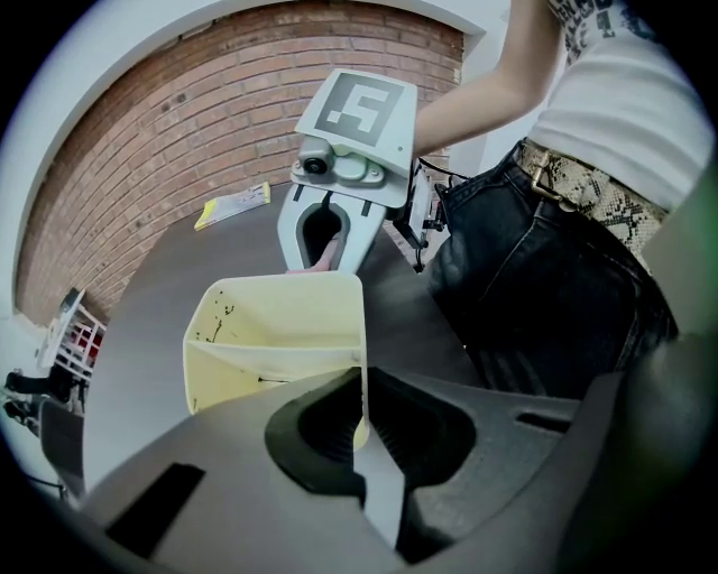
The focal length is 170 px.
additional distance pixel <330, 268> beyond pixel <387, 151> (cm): 4.9
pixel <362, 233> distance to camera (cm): 13.6
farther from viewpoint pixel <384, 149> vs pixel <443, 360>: pixel <443, 360>
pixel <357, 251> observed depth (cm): 13.8
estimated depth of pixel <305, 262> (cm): 14.3
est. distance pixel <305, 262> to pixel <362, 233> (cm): 5.5
